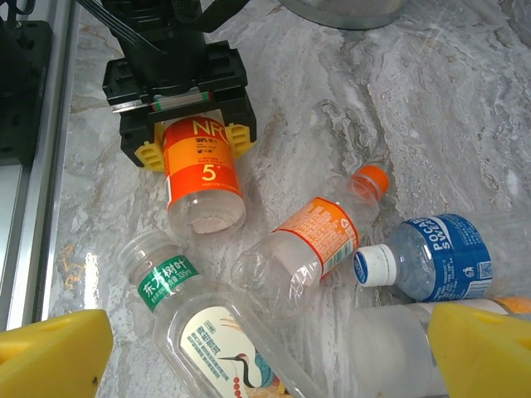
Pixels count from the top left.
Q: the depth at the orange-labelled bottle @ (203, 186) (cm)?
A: 22.7 cm
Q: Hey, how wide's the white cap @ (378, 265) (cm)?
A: 3.0 cm
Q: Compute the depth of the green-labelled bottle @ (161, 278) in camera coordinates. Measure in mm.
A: 209 mm
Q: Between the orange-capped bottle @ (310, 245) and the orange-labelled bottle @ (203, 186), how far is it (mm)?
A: 84 mm
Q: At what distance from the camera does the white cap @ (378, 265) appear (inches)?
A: 9.2 in
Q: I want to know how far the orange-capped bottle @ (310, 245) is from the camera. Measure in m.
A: 0.217 m
